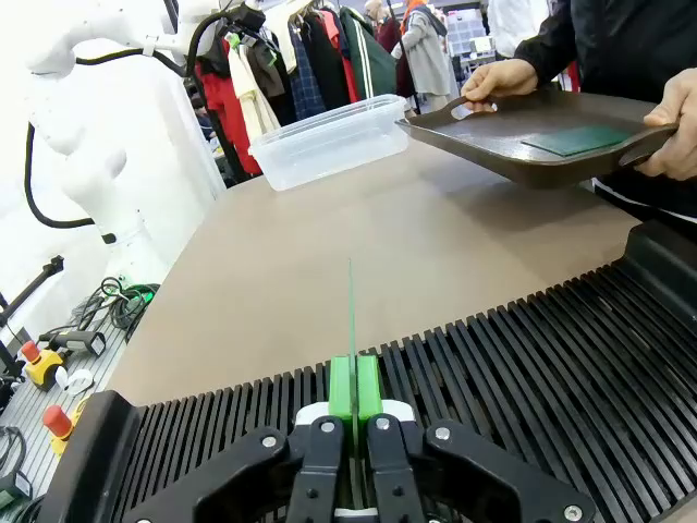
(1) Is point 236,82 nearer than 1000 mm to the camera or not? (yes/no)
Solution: No
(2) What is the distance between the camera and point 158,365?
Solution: 359 mm
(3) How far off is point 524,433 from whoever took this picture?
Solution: 184 mm
